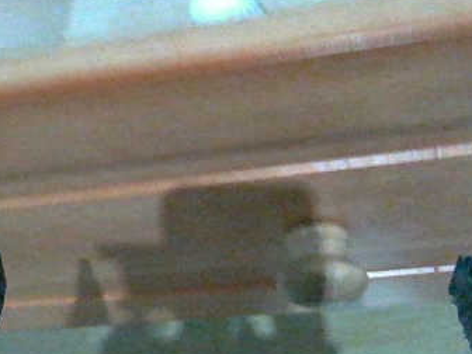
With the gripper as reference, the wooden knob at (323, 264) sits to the right.
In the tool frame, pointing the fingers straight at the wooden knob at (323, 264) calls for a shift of 3.2 centimeters to the right and 3.3 centimeters down.
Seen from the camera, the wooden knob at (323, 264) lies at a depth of 15.3 centimeters.
